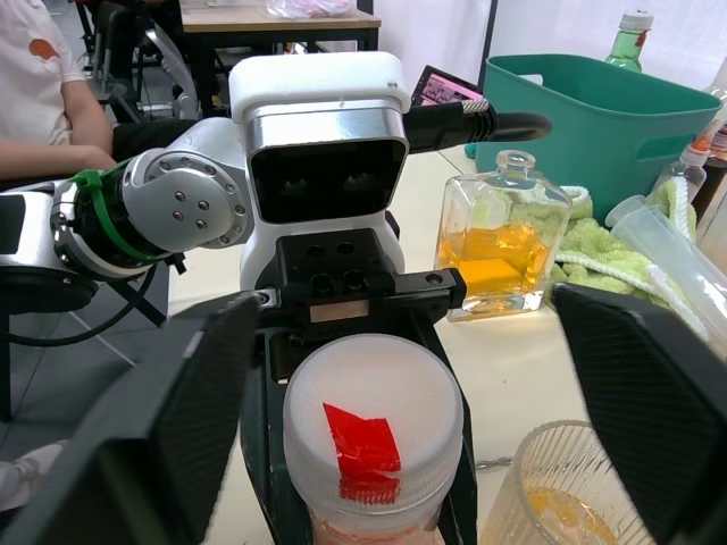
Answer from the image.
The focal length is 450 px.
[request] Estimate the distance from the camera to pixel (183, 221).
[reply] 231 mm
[request] Verify: the white cap at (374, 424) has smaller depth from the camera than pixel (652, 252).
[reply] Yes
[request] From the camera's point of view, is pixel (220, 203) or pixel (292, 487) farther away?
[reply] Pixel (220, 203)
[request] What is the distance between the camera and pixel (362, 497)?
[reply] 85 mm
[request] Distance of pixel (175, 217) from camera < 600 mm?
[reply] Yes
[request] How far does pixel (403, 108) lie from the point of view of this shot?
[reply] 122 mm
